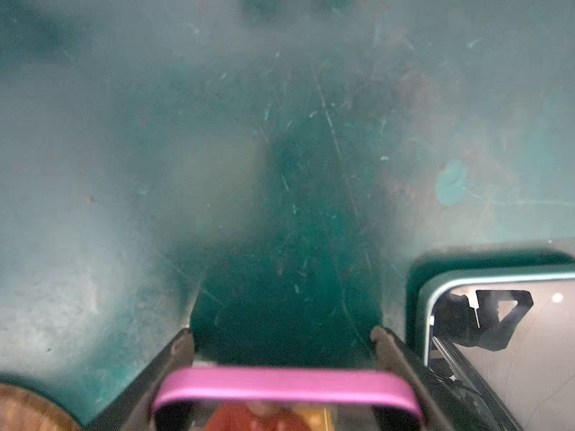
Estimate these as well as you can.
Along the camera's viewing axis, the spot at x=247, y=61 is 7.9 centimeters out.
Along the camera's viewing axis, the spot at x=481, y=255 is 9.2 centimeters out.
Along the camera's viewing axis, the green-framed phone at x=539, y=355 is 9.6 centimeters out.
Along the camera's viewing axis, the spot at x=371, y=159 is 8.5 centimeters out.
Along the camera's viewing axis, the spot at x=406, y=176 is 8.7 centimeters out.
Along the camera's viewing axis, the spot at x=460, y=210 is 8.9 centimeters out.
